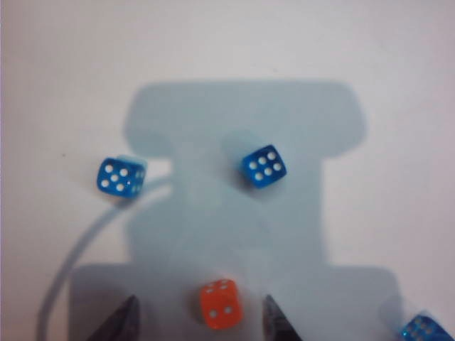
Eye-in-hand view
Q: Viewed upside down, would the orange die at (220, 301) look lower in the photo than the blue dice at (263, 166)?
A: no
Q: Picture a shutter sliding down over the image from the top. Which gets covered first: the blue dice at (263, 166) or the orange die at (220, 301)?
A: the blue dice
